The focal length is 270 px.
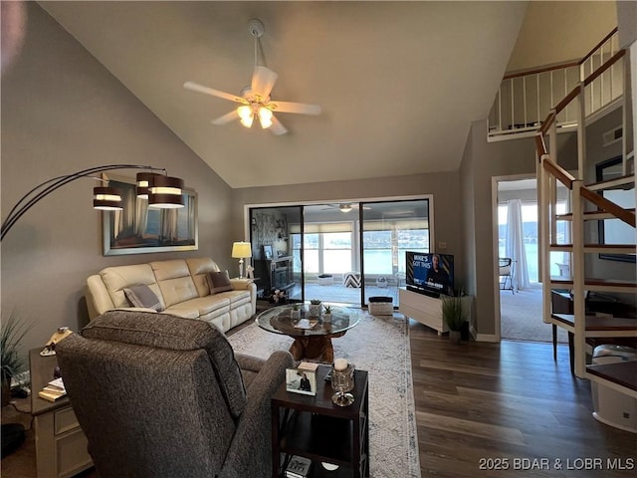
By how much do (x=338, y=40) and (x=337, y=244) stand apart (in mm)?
5928

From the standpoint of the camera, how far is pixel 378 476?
165cm

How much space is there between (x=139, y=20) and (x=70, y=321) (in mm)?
3498

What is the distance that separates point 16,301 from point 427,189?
5578mm

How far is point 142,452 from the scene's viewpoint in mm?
1180

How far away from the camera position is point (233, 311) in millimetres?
4219

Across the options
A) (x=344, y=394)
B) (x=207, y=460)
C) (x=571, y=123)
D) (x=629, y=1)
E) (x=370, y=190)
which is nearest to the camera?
(x=629, y=1)

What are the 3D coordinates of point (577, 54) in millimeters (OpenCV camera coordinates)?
(3973, -2829, 4207)

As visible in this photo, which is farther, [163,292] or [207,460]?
[163,292]

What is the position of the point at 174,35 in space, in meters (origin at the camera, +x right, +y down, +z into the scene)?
(-1.62, -2.29, 3.09)

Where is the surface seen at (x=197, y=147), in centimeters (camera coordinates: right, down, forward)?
(-217, -163, 492)

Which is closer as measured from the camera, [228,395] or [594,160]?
[228,395]

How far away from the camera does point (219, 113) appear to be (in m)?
4.13

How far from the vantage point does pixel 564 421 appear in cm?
205

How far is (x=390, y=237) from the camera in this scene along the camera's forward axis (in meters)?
5.35

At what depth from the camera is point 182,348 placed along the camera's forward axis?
3.44 feet

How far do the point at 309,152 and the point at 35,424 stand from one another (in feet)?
13.9

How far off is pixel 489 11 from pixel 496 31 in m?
0.23

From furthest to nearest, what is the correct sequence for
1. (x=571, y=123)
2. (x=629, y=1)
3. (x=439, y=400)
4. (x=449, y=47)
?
(x=571, y=123) → (x=449, y=47) → (x=439, y=400) → (x=629, y=1)

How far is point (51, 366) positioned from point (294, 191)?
4328mm

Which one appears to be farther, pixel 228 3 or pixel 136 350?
pixel 228 3

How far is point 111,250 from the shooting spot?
146 inches

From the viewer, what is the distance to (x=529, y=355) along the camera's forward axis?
10.4ft
